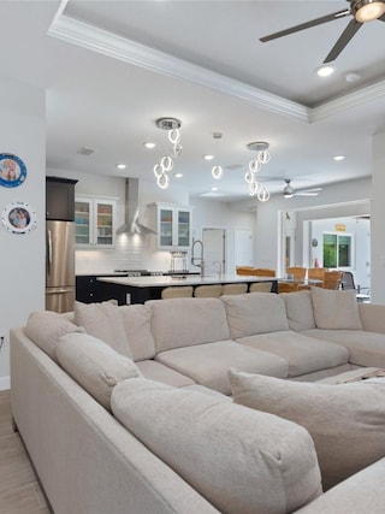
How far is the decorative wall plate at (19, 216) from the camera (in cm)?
335.9
